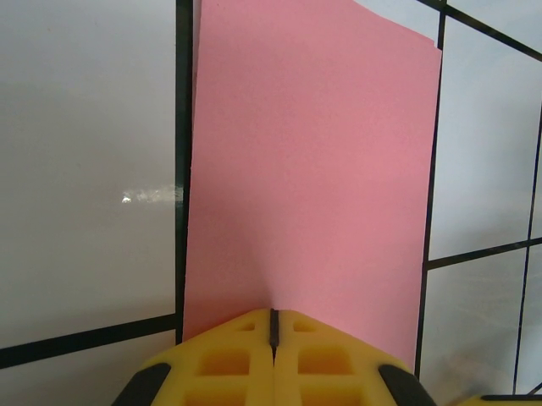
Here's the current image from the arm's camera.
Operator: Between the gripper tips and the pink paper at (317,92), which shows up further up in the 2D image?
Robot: The pink paper at (317,92)
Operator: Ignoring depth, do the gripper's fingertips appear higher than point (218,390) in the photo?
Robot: Yes
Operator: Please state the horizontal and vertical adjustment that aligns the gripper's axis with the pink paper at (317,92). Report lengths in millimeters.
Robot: Right by 12 mm, up by 58 mm
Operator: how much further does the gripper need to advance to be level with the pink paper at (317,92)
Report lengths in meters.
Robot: About 0.033 m
